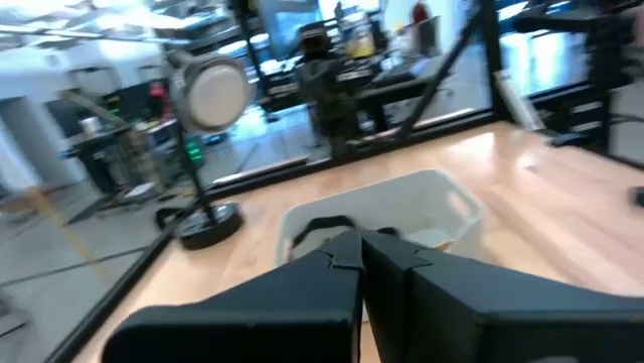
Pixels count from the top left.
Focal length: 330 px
distance camera the spot at pixel <68, 23>
Give it in feet.
13.3 feet

depth of the spot at pixel <149, 21> relative to the spot at pixel <548, 162>, how much more
Give it in feet.
12.3 feet

Please determine whether the spot at pixel <58, 215> is closer to the camera than the spot at pixel <406, 84>. (yes/no)
no

what is distance of the spot at pixel <141, 235> to the camera
Give it in feet.
10.2 feet

Less than 3 feet between the lens and the spot at pixel <224, 272>? (yes/no)
yes

distance the spot at pixel <406, 84> and the spot at pixel <141, 235>
Give it in feet.
9.7 feet

